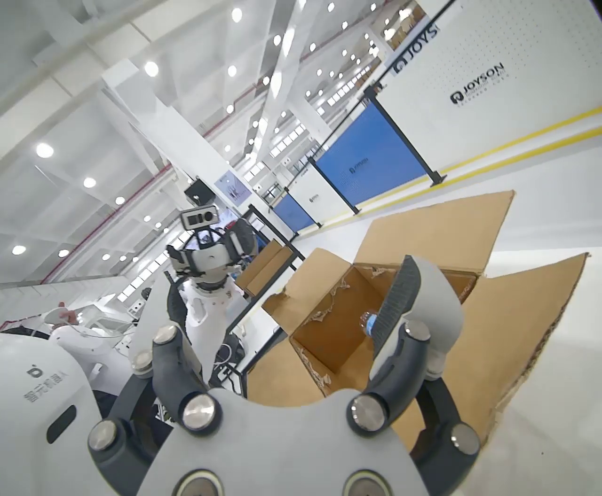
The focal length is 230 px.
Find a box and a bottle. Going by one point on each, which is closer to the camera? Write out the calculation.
Box: pixel (273, 257), depth ≈ 115.1 cm
Bottle: pixel (364, 321), depth ≈ 55.3 cm
Compare the depths: 55.3 < 115.1
Answer: bottle
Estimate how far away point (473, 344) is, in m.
0.21
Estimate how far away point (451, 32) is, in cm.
139.8
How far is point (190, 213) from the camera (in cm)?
39.9
